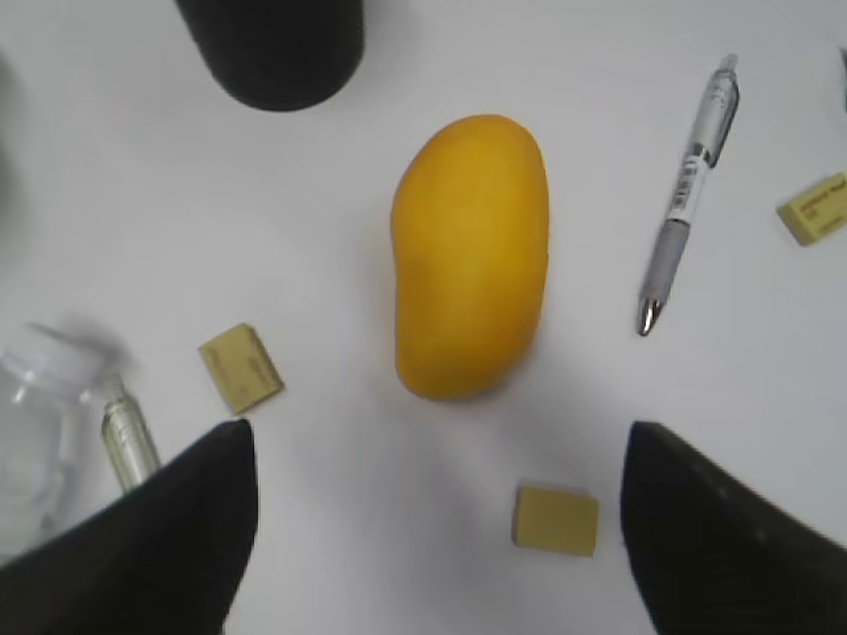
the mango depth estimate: 0.24m
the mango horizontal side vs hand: Right
